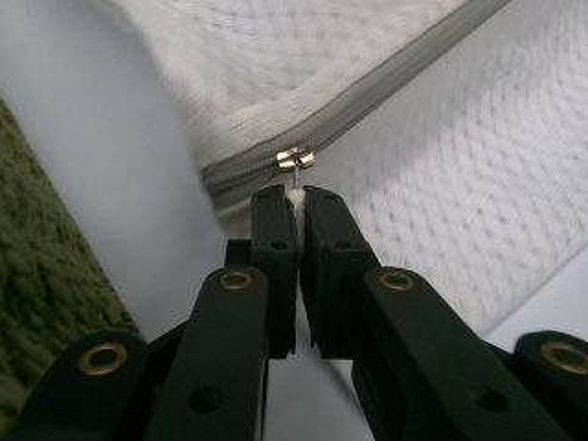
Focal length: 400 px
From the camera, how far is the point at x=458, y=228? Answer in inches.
~5.3 inches.
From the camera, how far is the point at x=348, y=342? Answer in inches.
~3.3 inches.
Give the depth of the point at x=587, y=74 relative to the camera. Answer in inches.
~6.2 inches.
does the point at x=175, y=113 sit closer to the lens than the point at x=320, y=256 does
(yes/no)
No.
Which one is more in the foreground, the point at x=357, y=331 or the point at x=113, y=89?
The point at x=357, y=331.
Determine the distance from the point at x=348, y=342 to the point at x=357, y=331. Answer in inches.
~0.2 inches.
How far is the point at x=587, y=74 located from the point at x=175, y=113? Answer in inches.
~6.2 inches.
